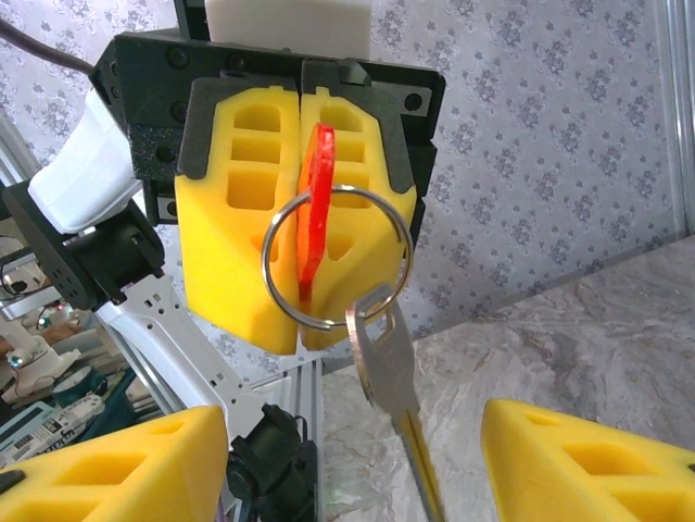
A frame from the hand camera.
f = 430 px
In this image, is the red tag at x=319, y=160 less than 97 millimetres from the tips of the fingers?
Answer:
Yes.
